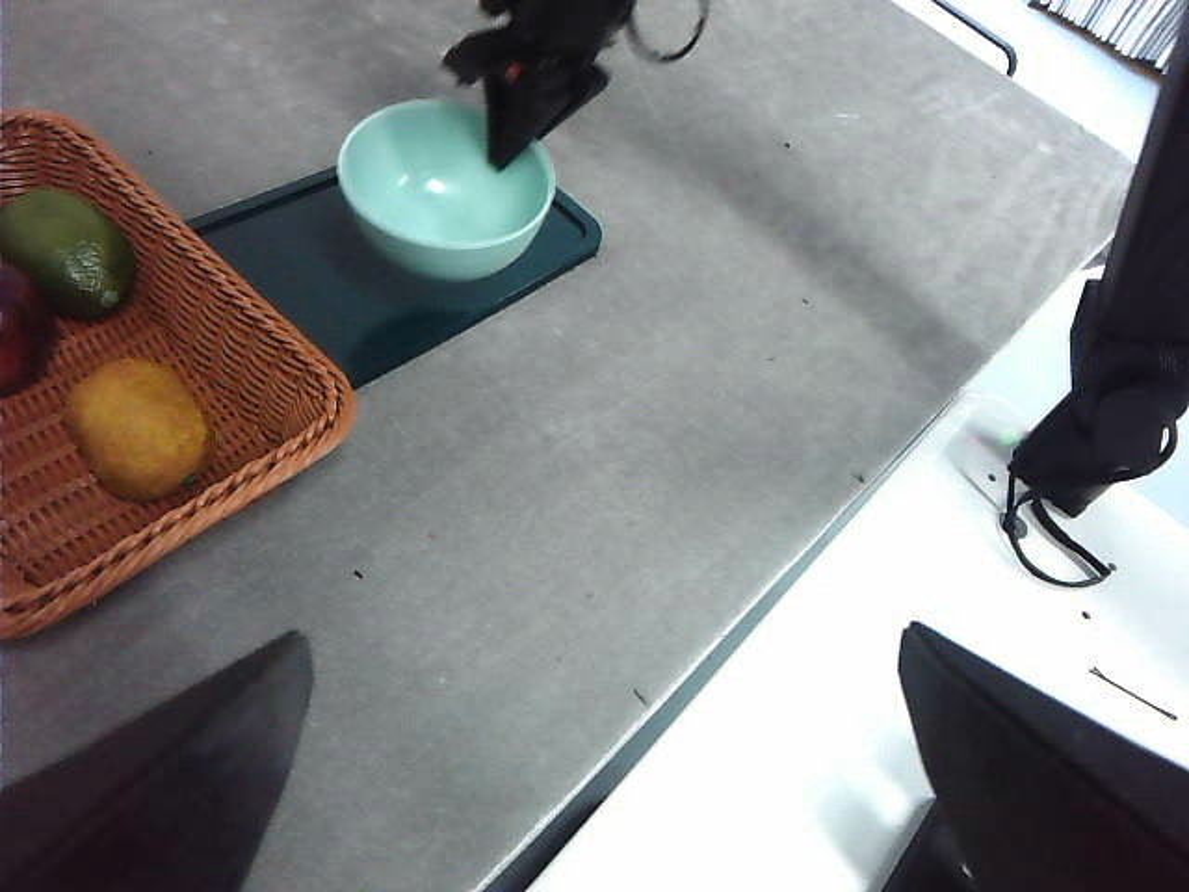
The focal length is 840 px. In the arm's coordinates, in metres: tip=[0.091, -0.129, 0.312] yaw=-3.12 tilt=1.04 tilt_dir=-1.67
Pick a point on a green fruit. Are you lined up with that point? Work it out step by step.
Green fruit: at (77, 255)
Going straight down, the gripper lands: below the image
Error right in the image ≈ -0.239 m
Error up in the image ≈ 0.301 m
Image right, in the arm's axes = (cos(yaw), sin(yaw)) = (cos(-3.12), sin(-3.12)) = (-1.000, -0.022)
Image up, in the arm's axes = (-sin(yaw), cos(yaw)) = (0.022, -1.000)
Move = error right · image right + error up · image up = -0.239 · (-1.000, -0.022) + 0.301 · (0.022, -1.000) = (0.246, -0.296) m
Goal = tip + move = (0.091, -0.129) + (0.246, -0.296) = (0.337, -0.425) m
Distance to move = √(0.246² + (-0.296)²) = 0.385 m
Lined up (within 0.02 m)? 0.385 ≥ 0.02, so no
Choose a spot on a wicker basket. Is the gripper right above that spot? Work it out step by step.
Wicker basket: at (279, 404)
Going straight down, the gripper lands: below the image
Error right in the image ≈ -0.128 m
Error up in the image ≈ 0.243 m
Image right, in the arm's axes = (cos(yaw), sin(yaw)) = (cos(-3.12), sin(-3.12)) = (-1.000, -0.022)
Image up, in the arm's axes = (-sin(yaw), cos(yaw)) = (0.022, -1.000)
Move = error right · image right + error up · image up = -0.128 · (-1.000, -0.022) + 0.243 · (0.022, -1.000) = (0.133, -0.240) m
Goal = tip + move = (0.091, -0.129) + (0.133, -0.240) = (0.224, -0.369) m
Distance to move = √(0.133² + (-0.240)²) = 0.274 m
Lined up (within 0.02 m)? 0.274 ≥ 0.02, so no
